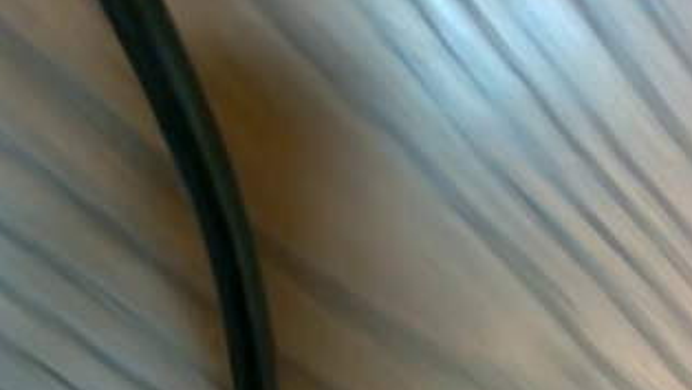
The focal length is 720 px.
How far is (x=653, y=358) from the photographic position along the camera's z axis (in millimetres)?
96

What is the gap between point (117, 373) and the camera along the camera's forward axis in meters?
0.083

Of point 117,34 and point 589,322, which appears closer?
point 117,34

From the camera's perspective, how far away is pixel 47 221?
75 mm

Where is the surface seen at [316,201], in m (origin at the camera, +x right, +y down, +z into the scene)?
(-0.003, 0.001, 0.079)

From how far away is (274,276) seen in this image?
3.23 inches

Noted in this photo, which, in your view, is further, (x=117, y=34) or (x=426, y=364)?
(x=426, y=364)

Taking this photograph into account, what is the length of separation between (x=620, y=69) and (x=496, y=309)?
30mm

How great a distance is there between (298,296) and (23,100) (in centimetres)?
3.7

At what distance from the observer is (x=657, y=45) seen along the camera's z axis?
7.9cm

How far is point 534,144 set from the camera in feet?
0.266

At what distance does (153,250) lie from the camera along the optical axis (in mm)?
78

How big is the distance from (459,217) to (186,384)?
3.9cm

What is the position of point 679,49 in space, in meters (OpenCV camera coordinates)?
(0.035, -0.015, 0.080)

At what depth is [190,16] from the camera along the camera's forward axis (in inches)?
2.74

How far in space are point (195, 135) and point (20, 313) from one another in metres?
0.030

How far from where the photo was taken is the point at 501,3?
74 millimetres

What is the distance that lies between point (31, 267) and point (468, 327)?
5.2 centimetres

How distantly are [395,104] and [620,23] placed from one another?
0.024 m

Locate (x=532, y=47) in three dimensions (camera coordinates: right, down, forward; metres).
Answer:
(0.019, -0.015, 0.077)
